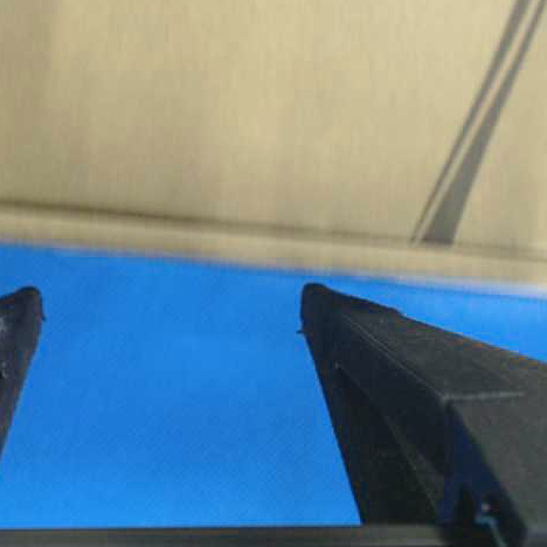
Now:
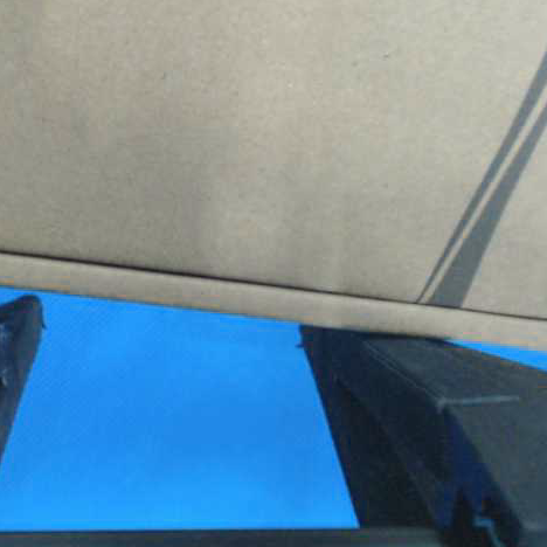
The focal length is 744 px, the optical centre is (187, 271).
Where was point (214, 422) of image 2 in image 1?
[198, 395]
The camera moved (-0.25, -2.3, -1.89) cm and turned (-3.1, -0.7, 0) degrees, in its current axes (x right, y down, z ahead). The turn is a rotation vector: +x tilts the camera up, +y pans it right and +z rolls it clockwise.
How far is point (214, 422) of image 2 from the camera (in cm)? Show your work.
In image 1: (198, 395)
Lens distortion: small
Without the rotation = (198, 395) rotated by (3.1, 0.7, 0) degrees = (207, 354)
Parallax in y = 354 - 422 = -68 px
Pixels from centre = 354 - 271 = 83 px
Depth = (focal length * move down - pixels from centre * move ahead) / parallax = (744 * (-2.3) - 83 * (-1.89)) / (-68) = (-1711.2 - (-156.87)) / (-68) = -1554.33 / (-68) = 22.9 cm
